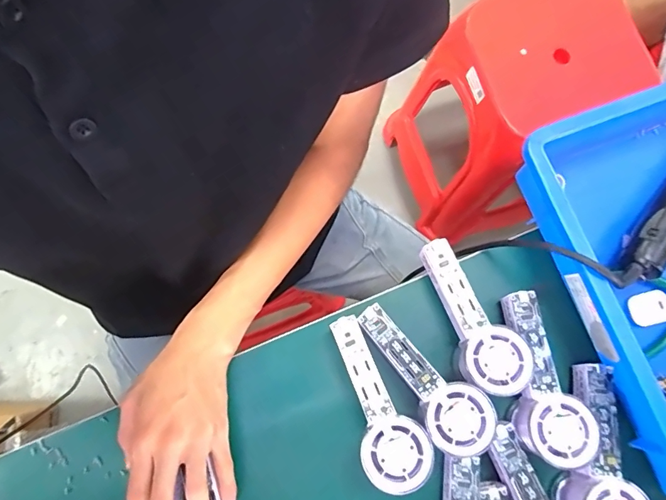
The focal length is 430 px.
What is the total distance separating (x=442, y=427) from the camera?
14.09 inches

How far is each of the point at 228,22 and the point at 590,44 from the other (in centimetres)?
81.6

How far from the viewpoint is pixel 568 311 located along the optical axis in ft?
1.419

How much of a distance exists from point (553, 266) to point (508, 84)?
1.508 feet

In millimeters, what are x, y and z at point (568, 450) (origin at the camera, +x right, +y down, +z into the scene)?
(193, 164, 353)

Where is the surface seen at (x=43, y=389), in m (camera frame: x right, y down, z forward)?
(-0.760, 0.367, 1.133)

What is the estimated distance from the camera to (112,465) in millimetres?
401

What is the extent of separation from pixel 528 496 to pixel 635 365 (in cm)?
14.2

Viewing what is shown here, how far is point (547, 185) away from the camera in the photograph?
1.265 feet

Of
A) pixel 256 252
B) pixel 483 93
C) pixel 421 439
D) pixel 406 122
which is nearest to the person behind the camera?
pixel 421 439

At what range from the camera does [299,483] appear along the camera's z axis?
415 mm

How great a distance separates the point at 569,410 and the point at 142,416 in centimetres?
36.1

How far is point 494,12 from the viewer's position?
794 millimetres

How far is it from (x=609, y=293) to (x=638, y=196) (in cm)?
14.8

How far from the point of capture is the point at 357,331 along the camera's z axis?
0.396 meters

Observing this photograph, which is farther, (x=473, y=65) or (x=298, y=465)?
(x=473, y=65)

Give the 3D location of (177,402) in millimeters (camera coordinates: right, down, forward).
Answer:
(-131, 129, 362)

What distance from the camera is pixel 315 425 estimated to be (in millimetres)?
424

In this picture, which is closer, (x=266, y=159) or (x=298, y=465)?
(x=266, y=159)

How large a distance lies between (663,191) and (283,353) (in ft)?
1.372

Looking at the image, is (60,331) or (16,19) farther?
(60,331)

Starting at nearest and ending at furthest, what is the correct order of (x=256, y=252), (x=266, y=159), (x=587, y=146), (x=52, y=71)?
1. (x=52, y=71)
2. (x=266, y=159)
3. (x=256, y=252)
4. (x=587, y=146)

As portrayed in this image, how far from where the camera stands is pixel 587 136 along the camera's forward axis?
48.3 cm
